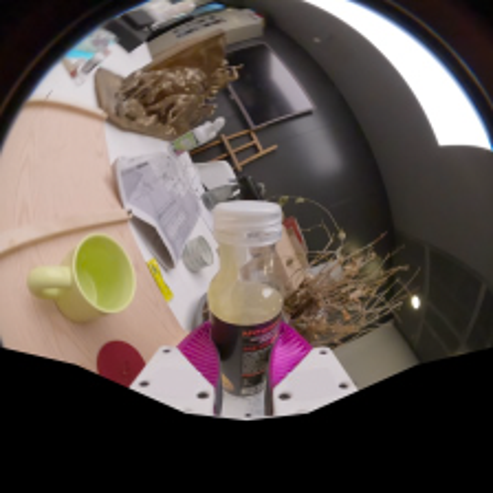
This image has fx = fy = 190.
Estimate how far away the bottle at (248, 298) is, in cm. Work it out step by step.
Actual size ≈ 4.1 cm
Edges: (207, 298), (282, 298)
Size in the image = 282 − 207 = 75 px
Depth = focal length × actual size / size in the image = 190 × 4.1 / 75 = 10.4 cm
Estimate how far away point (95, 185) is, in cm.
24.6
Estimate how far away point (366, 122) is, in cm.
173.1
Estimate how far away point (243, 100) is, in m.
1.92
